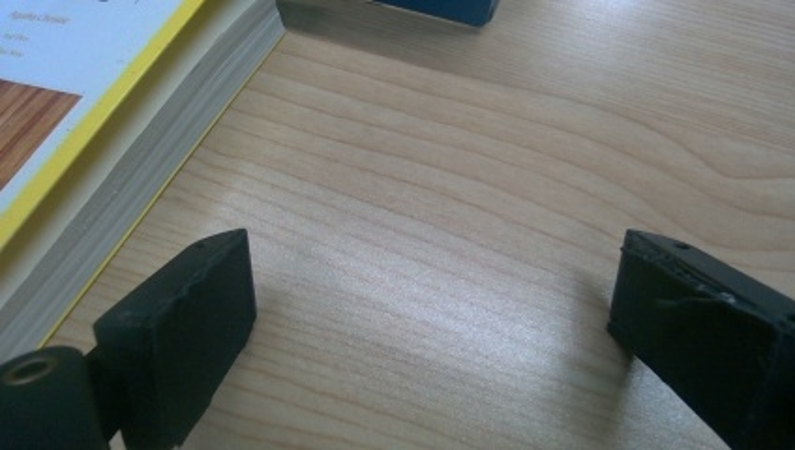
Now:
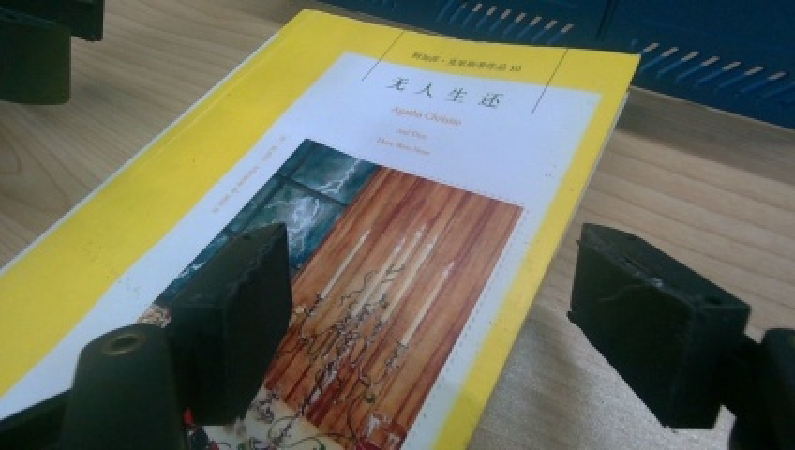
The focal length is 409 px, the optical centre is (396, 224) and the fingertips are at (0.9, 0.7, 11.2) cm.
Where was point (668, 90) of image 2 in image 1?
out of view
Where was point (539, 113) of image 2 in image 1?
[141, 2]
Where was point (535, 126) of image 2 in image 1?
[130, 15]
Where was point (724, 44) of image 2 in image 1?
out of view
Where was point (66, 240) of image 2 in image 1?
out of view
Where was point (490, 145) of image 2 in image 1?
[82, 39]
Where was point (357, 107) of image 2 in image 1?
out of view
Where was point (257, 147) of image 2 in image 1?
out of view
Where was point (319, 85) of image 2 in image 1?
out of view
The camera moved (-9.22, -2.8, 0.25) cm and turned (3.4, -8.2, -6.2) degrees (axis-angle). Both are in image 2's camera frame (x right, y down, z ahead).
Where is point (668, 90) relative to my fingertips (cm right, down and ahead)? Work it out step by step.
In image 1: out of view, so can't triangulate
Depth by eye ≈ 15.7 cm
Right of the camera = (x − centre x) × depth ÷ focal length = (668 − 396) × 15.7 ÷ 409 = 10.4 cm
Down from the camera = (y − centre y) × depth ÷ focal length = (90 − 224) × 15.7 ÷ 409 = -5.1 cm
From the fingertips = (right, down, depth) − fingertips = (10.4, -5.1, 15.7) − (0.9, 0.7, 11.2) = (9.5, -5.8, 4.5) cm
Between the fingers? no
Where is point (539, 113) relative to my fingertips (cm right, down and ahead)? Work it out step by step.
In image 1: (141, 2)
Lens distortion: small
With the camera's turn undone = (141, 2) rotated by (-3.4, 8.2, 6.2) degrees = (243, 26)
Shift in x = 243 − 539 = -296 px
Pixels from centre = 243 − 396 = -153 px
Depth = (focal length × move right − pixels from centre × move ahead) ÷ shift = (409 × (-9.22) − (-153) × 0.25) ÷ (-296) = (-3770.98 − (-38.25)) ÷ (-296) = -3732.73 ÷ (-296) = 12.6 cm
Right of the camera = (x − centre x) × depth ÷ focal length = (539 − 396) × 12.6 ÷ 409 = 4.4 cm
Down from the camera = (y − centre y) × depth ÷ focal length = (113 − 224) × 12.6 ÷ 409 = -3.4 cm
From the fingertips = (right, down, depth) − fingertips = (4.4, -3.4, 12.6) − (0.9, 0.7, 11.2) = (3.5, -4.1, 1.4) cm
Between the fingers? no
